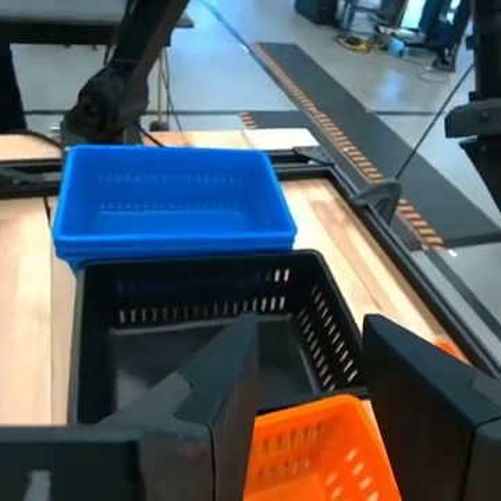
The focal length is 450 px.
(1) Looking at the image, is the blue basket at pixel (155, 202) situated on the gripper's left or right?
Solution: left
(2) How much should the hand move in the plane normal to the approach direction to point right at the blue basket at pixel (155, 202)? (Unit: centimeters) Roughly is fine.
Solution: left: 11cm and down: 4cm
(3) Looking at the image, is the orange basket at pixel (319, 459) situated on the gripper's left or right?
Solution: right
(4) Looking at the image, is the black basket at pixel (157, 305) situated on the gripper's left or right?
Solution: left
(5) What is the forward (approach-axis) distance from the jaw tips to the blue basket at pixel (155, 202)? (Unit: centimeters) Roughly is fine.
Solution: around 28cm
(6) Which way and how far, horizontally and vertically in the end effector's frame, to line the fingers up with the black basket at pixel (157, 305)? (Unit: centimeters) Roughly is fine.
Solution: left: 9cm and down: 9cm
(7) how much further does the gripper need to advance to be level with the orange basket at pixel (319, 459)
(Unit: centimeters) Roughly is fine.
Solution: around 9cm
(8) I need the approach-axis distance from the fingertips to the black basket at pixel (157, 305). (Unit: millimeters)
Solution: around 179mm
